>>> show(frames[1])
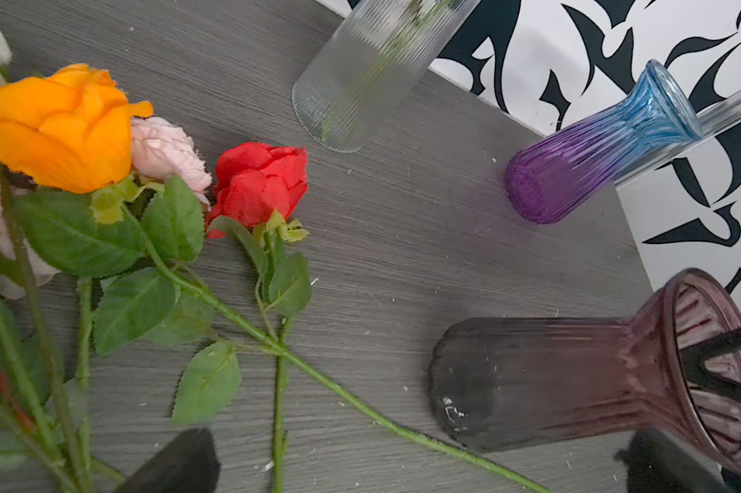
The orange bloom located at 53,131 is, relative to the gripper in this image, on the left.
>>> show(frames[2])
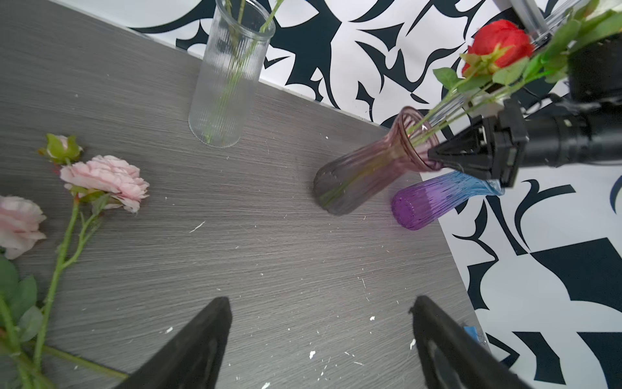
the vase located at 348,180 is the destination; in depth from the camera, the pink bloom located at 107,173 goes farther
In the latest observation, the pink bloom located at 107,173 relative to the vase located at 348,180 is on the left.
